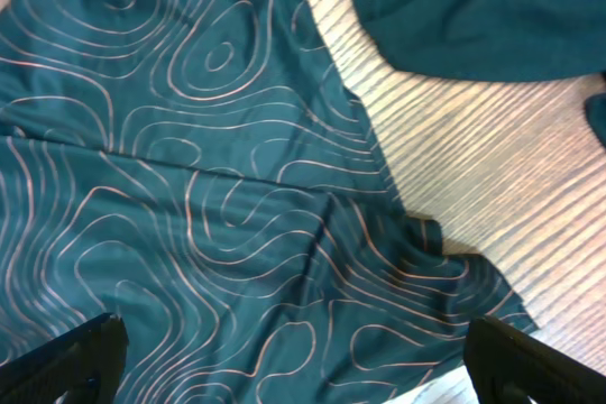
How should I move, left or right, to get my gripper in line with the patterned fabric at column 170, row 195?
left
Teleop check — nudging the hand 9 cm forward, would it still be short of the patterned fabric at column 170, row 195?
Yep.
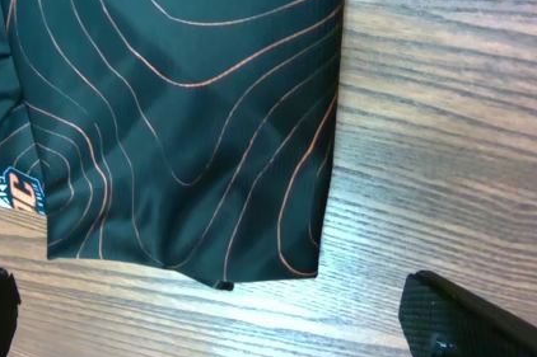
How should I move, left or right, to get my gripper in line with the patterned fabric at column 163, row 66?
left
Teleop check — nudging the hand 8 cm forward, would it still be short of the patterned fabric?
Yep.
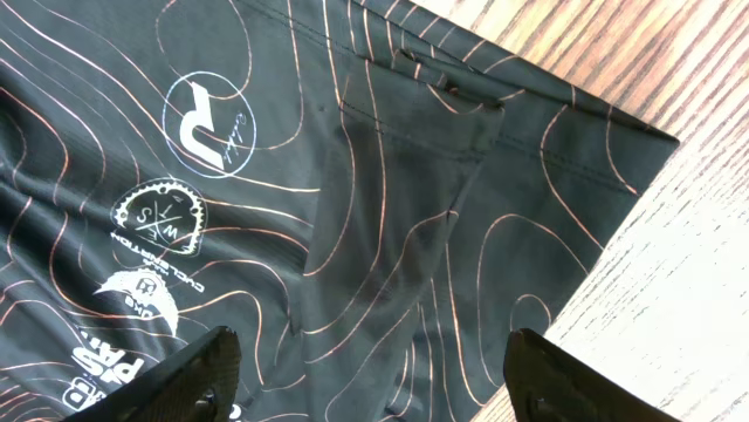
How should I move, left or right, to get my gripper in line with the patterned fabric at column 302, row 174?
left
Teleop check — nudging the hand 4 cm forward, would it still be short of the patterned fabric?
Yep.
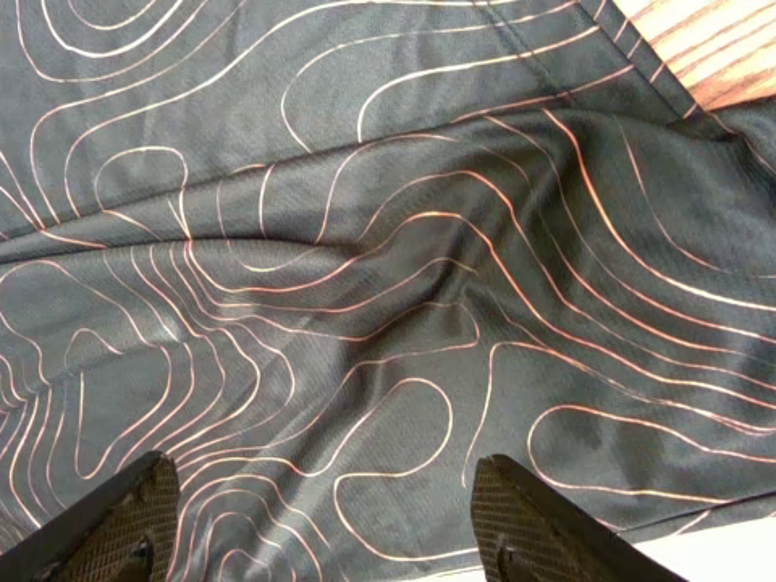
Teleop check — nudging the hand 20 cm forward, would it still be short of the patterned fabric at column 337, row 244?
Nope.
